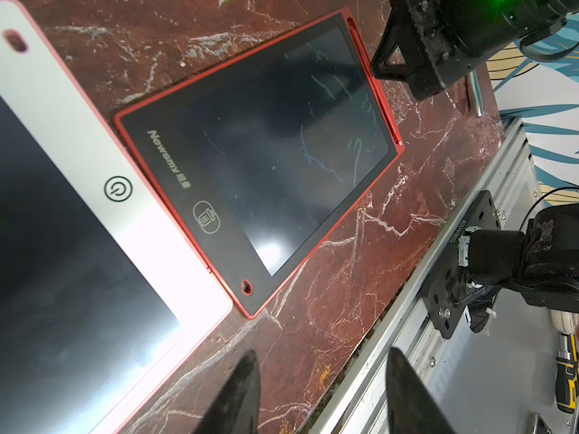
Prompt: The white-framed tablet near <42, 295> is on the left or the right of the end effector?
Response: left

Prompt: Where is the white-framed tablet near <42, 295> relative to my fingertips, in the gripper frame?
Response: left: 129 millimetres, down: 23 millimetres and forward: 48 millimetres

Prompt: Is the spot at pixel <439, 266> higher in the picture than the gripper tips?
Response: yes

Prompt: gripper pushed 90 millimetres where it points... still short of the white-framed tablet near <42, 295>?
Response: no

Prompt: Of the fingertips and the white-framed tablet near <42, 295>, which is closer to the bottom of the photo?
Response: the fingertips

